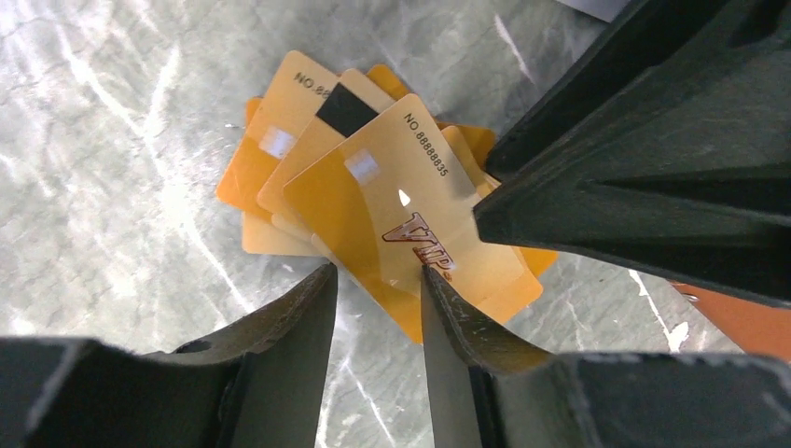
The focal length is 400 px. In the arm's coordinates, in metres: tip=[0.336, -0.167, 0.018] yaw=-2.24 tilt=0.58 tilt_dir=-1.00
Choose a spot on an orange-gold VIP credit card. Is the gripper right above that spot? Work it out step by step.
Orange-gold VIP credit card: pixel (391, 219)
Where the gripper would land: (378, 273)
Gap right in the picture ~ 0.004 m
Gap up in the picture ~ 0.022 m
Picture right, in the arm's axes = (cos(yaw), sin(yaw)) = (cos(-2.24), sin(-2.24)) = (-0.620, -0.784)
Picture up, in the arm's axes = (-sin(yaw), cos(yaw)) = (0.784, -0.620)
Move = gap right * picture right + gap up * picture up = 0.004 * (-0.620, -0.784) + 0.022 * (0.784, -0.620) = (0.015, -0.017) m
Target = tip + move = (0.336, -0.167) + (0.015, -0.017) = (0.351, -0.184) m
Distance to move = sqrt(0.015**2 + (-0.017)**2) = 0.023 m
Lined up (within 0.02 m)? 0.023 >= 0.02, so no
